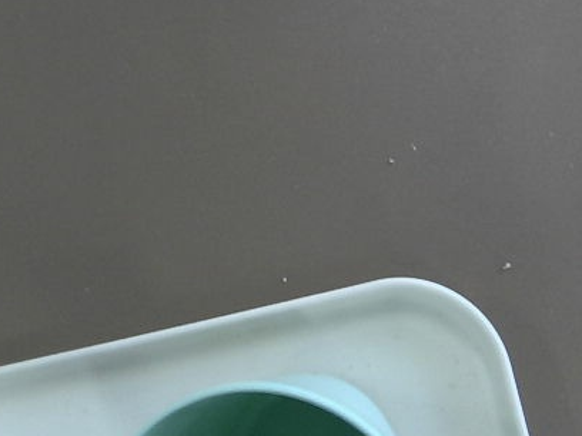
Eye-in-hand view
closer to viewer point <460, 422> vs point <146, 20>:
Point <460, 422>
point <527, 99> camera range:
0.22 metres
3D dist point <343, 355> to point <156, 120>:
0.11 metres
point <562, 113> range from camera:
0.22 metres
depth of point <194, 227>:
0.24 metres
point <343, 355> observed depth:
0.23 metres
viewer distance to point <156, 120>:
0.25 metres
